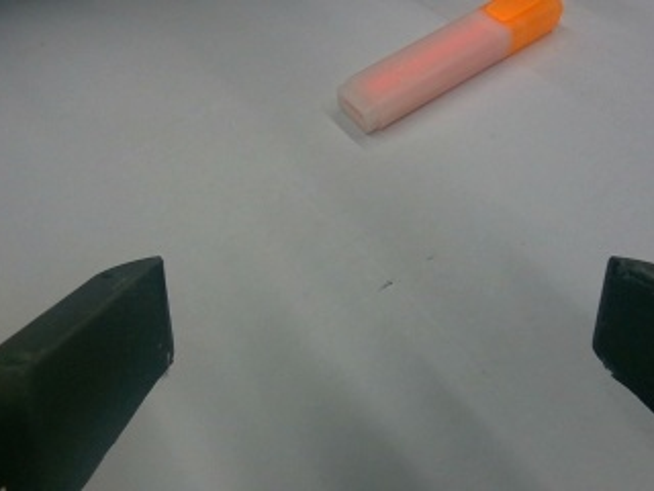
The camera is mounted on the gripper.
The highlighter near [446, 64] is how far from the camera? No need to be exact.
Estimated at 19 cm.
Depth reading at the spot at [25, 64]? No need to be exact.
It's 24 cm away.
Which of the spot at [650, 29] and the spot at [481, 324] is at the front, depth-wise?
The spot at [481, 324].
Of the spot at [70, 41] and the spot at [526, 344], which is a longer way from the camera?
the spot at [70, 41]
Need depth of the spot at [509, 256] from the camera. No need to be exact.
16 cm or so.
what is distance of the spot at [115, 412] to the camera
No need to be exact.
Maybe 8 cm.
